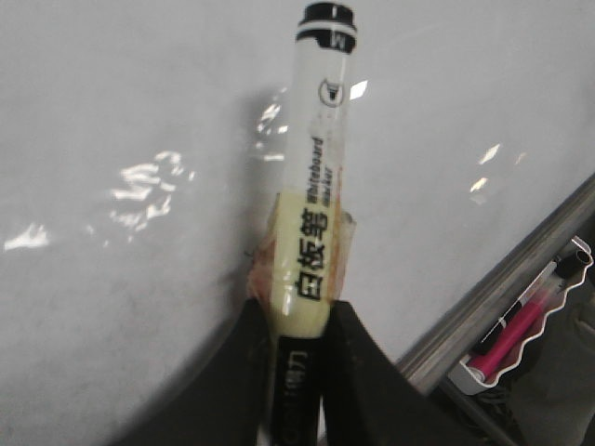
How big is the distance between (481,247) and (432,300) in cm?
4.0

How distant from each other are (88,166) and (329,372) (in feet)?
0.265

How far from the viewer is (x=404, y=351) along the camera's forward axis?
0.647 feet

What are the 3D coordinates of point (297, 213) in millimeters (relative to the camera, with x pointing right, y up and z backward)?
(0, -2, -101)

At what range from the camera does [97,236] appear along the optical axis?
0.126 metres

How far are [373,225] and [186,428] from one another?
12.9 centimetres

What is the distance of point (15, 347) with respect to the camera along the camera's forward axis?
0.388 feet

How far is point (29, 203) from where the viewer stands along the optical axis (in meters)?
0.116

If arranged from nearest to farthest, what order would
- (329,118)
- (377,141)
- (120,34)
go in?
(329,118) < (120,34) < (377,141)

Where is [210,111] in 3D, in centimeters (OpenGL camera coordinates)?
(-2.7, 2.8, -14.0)

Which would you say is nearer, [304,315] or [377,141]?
[304,315]

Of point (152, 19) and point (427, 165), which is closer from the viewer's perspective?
point (152, 19)

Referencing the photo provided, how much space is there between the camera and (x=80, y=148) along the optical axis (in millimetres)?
120

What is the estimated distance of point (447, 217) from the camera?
20.6 centimetres

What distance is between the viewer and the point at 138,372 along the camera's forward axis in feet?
0.453

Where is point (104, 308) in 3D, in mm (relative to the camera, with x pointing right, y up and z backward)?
(-54, -29, -130)

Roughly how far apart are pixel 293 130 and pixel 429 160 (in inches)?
4.32

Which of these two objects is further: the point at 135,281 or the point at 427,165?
the point at 427,165

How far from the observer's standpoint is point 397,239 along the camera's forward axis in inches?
7.48

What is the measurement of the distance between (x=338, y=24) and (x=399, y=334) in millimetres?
139

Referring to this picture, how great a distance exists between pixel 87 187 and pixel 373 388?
0.294ft

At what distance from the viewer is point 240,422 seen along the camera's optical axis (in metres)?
0.066

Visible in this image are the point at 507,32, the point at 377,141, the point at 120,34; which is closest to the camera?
the point at 120,34
